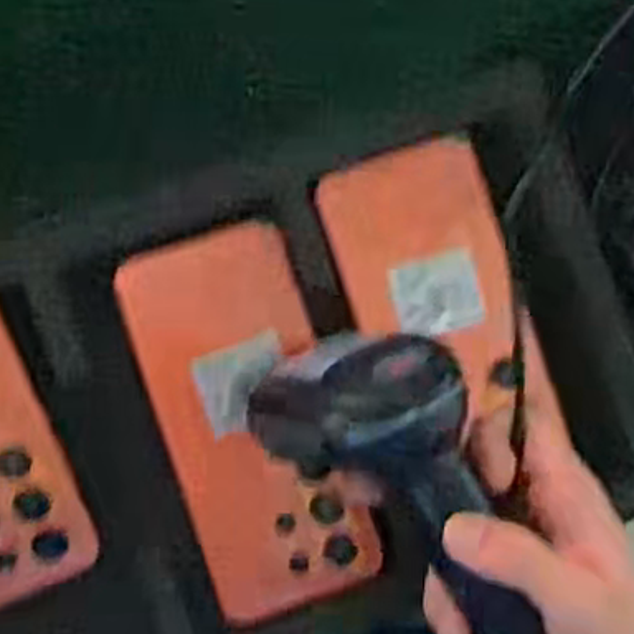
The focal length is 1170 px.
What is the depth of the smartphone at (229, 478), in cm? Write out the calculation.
Edge pixels: (188, 239), (311, 600)
Actual size parallel to the image plane ≈ 17.2 cm
Size in pixels = √((311 − 188)² + (600 − 239)²) = 381 px
Distance from the camera = focal length × actual size ÷ size in pixels = 1170 × 17.2 ÷ 381 = 52.8 cm
